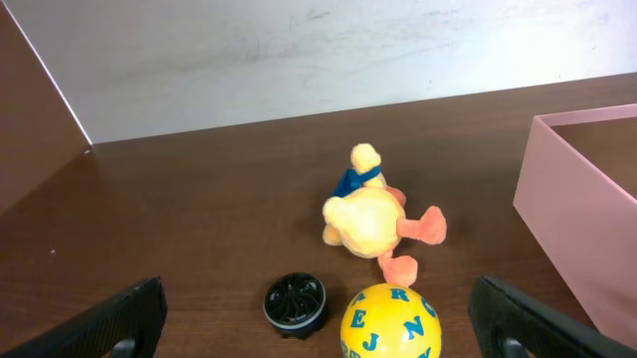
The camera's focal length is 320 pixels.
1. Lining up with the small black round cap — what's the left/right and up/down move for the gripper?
Left 19 mm; down 133 mm
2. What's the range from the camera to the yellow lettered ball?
206 mm
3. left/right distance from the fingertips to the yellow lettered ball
Right 46 mm
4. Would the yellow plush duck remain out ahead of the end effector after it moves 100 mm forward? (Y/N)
Y
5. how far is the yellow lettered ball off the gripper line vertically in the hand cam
Down 102 mm
